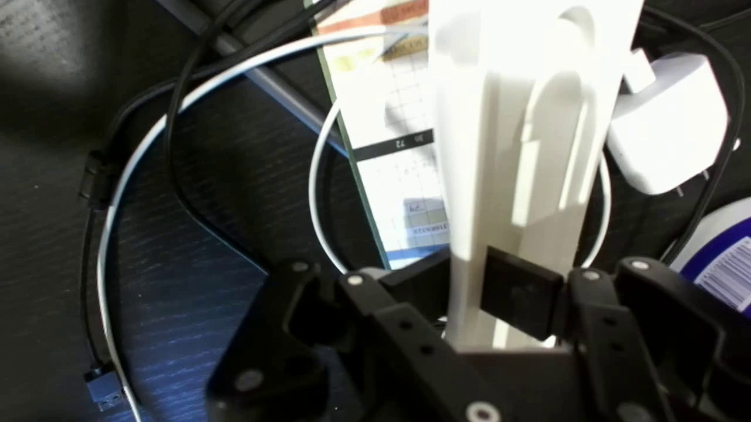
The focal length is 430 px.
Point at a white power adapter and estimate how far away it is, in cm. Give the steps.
Location: (669, 123)
Edges: (651, 195), (686, 53)
Size in the image = sqrt((686 - 651)**2 + (195 - 53)**2) = 146 px
Actual size ~ 5.9 cm
Depth = focal length * actual size / size in the image = 430 * 5.9 / 146 = 17.4 cm
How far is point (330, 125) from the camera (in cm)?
18.7
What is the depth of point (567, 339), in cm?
9.2
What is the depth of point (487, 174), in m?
0.146
